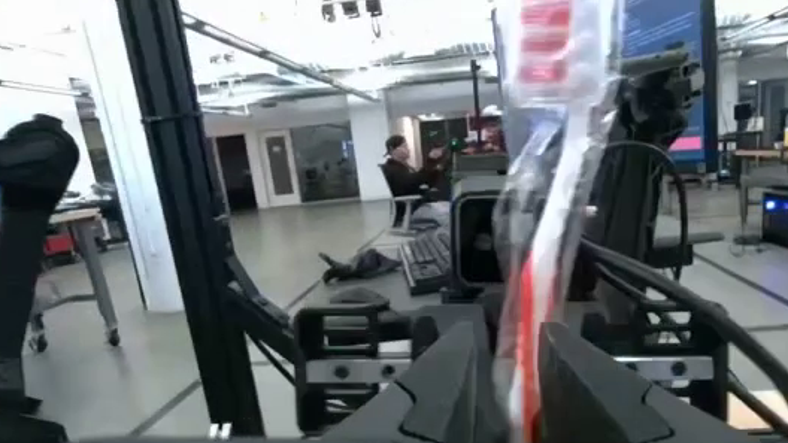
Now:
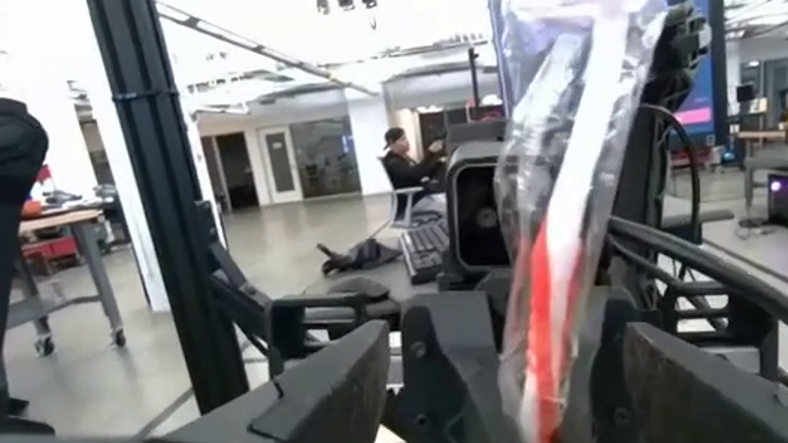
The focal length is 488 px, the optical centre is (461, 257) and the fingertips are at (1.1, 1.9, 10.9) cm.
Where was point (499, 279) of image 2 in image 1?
[493, 294]
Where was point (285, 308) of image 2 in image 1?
[310, 316]
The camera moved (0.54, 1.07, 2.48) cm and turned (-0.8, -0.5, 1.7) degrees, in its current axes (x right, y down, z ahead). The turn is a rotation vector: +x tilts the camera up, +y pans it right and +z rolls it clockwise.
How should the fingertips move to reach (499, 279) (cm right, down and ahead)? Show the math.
Match in image 1: (493, 294)
Lens distortion: small
Corrected for the turn = (493, 294) rotated by (0.8, 0.5, -1.7) degrees = (498, 286)
Disparity in y = 286 - 279 = 7 px, too small to triangulate
Estimated depth ≈ 18.5 cm
Right of the camera = (x - centre x) * depth / focal length = (499 - 461) * 18.5 / 488 = 1.4 cm
Down from the camera = (y - centre y) * depth / focal length = (279 - 257) * 18.5 / 488 = 0.8 cm
From the fingertips = (right, down, depth) - fingertips = (1.4, 0.8, 18.5) - (1.1, 1.9, 10.9) = (0.3, -1.1, 7.6) cm
Would closing now pinch that exact spot? no
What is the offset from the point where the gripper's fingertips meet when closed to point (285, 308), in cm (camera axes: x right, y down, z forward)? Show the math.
Match in image 1: (310, 316)
Lens distortion: small
Corrected for the turn = (310, 316) rotated by (0.8, 0.5, -1.7) degrees = (317, 313)
Disparity in x = 317 - 285 = 32 px
Pixels from centre = 317 - 461 = -144 px
Depth = (focal length * move right - pixels from centre * move ahead) / disparity = (488 * 0.54 - (-144) * 2.48) / 32 = (263.52 - (-357.12)) / 32 = 620.64 / 32 = 19.4 cm
Right of the camera = (x - centre x) * depth / focal length = (285 - 461) * 19.4 / 488 = -7.0 cm
Down from the camera = (y - centre y) * depth / focal length = (308 - 257) * 19.4 / 488 = 2.0 cm
From the fingertips = (right, down, depth) - fingertips = (-7.0, 2.0, 19.4) - (1.1, 1.9, 10.9) = (-8.1, 0.1, 8.5) cm
Would closing now pinch that exact spot? no
